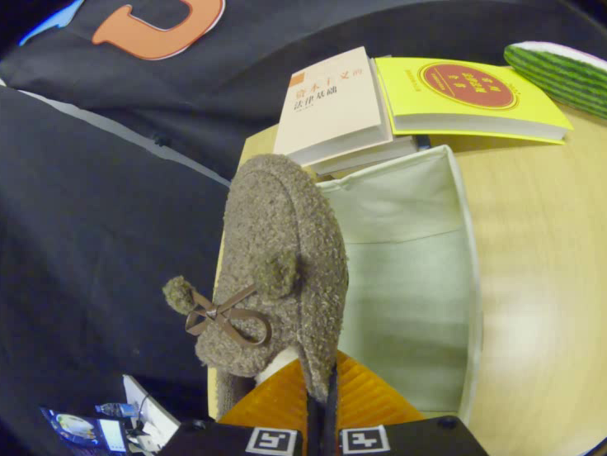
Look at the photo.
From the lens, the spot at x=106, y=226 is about 64.6 cm away.
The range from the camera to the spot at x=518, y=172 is 28.4 cm.
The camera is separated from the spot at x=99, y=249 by 62.3 cm.
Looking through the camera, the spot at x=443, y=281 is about 29.0 cm away.
